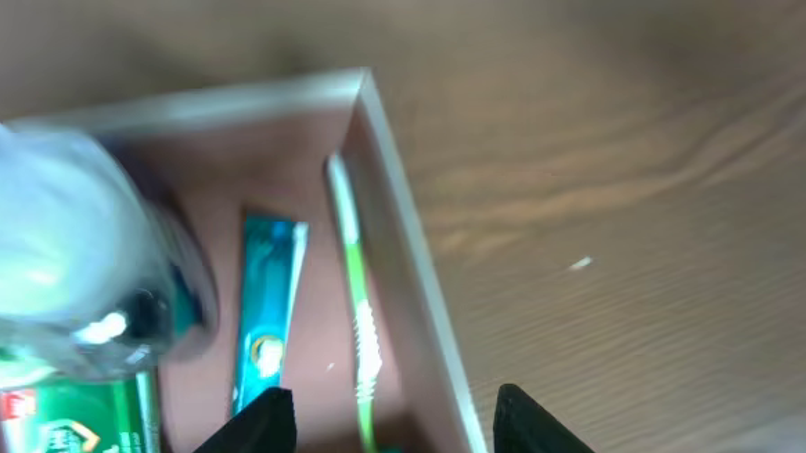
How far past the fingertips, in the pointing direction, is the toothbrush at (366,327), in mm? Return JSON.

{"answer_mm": 132}

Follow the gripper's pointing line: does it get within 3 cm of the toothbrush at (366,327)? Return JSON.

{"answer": false}

